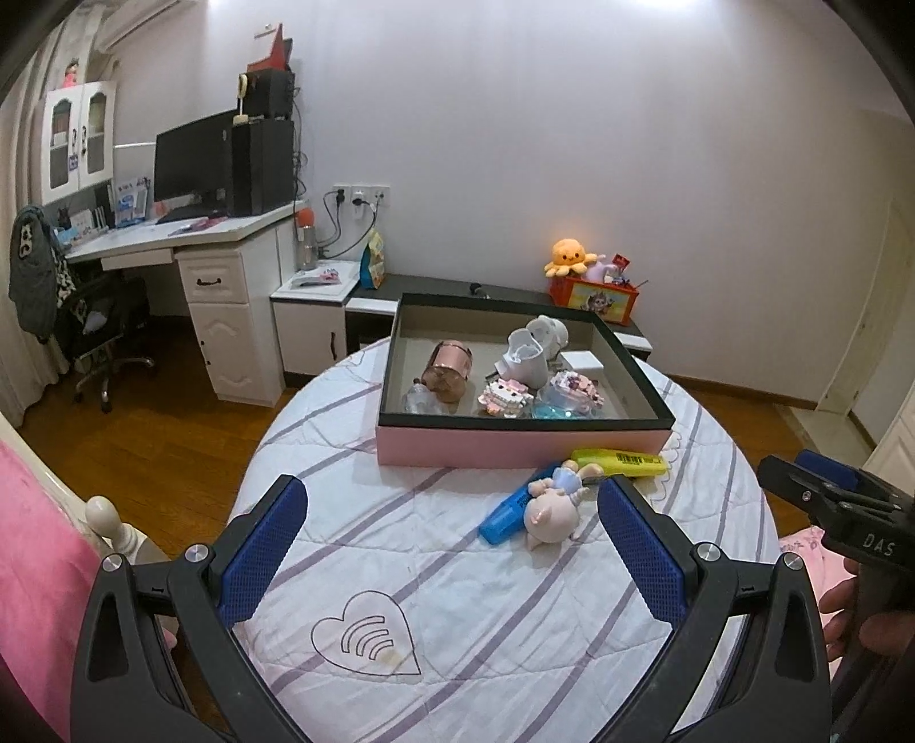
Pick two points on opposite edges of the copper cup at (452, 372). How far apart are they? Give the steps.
Actual size: about 4.1 cm
Edge pixels: (428, 362), (467, 378)
Size in the image = sqrt((467 - 428)^2 + (378 - 362)^2) = 42 px
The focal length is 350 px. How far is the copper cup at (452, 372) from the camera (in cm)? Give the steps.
Distance = focal length * actual size / size in the image = 350 * 4.1 / 42 = 34.2 cm
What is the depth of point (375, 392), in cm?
36.7
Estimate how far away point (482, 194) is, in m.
1.273
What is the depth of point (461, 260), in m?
1.439
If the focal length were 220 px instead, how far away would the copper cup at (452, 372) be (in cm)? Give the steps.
Distance = focal length * actual size / size in the image = 220 * 4.1 / 42 = 21.5 cm
